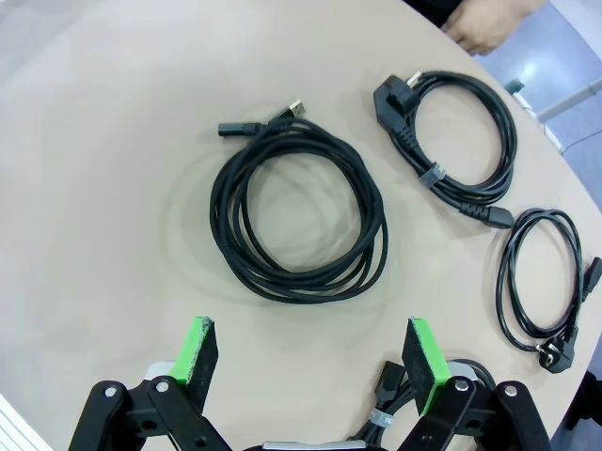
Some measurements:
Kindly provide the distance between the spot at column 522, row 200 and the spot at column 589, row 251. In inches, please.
5.5
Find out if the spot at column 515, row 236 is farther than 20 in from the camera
no
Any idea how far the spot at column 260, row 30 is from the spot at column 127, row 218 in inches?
8.3
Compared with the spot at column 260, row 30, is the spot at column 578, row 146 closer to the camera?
no
